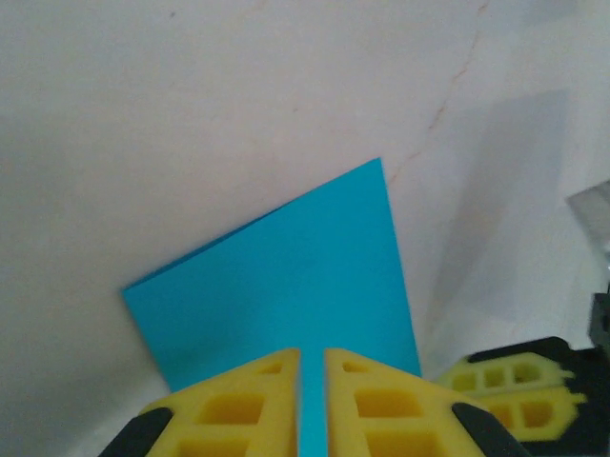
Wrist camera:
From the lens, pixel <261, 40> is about 103 millimetres away.
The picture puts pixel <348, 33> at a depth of 123 millimetres.
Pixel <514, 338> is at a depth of 252 millimetres.
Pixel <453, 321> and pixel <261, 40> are 161 millimetres apart.
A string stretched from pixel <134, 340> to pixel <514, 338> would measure 248 millimetres.
